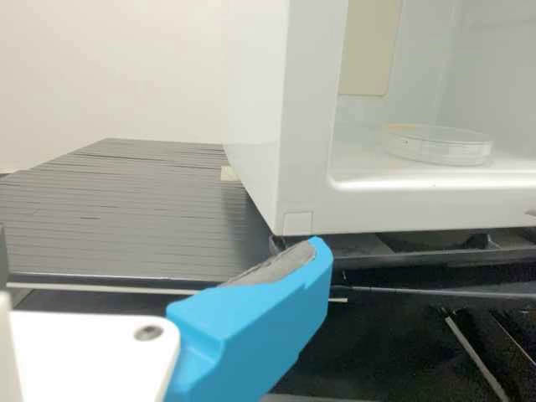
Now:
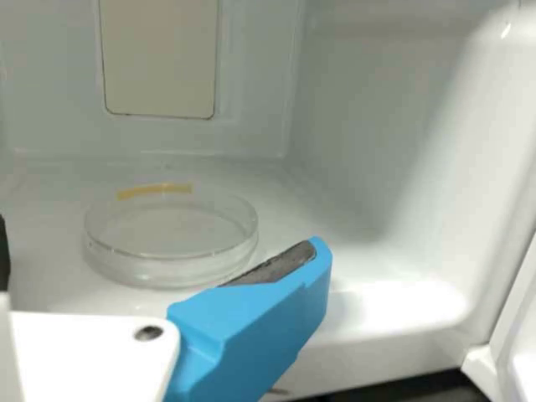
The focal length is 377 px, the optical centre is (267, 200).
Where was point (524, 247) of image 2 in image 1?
out of view
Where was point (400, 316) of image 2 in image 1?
out of view
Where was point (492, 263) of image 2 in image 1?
out of view
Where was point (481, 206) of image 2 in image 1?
out of view
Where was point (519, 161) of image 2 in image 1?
out of view
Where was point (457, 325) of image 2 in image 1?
out of view
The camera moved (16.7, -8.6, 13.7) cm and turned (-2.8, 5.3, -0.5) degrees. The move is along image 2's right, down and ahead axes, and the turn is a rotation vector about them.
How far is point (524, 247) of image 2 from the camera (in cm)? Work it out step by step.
Match in image 1: out of view, so can't triangulate
Depth by eye ≈ 16.9 cm
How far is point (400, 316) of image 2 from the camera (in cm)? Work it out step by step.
Match in image 1: out of view, so can't triangulate
Depth by eye ≈ 18.1 cm
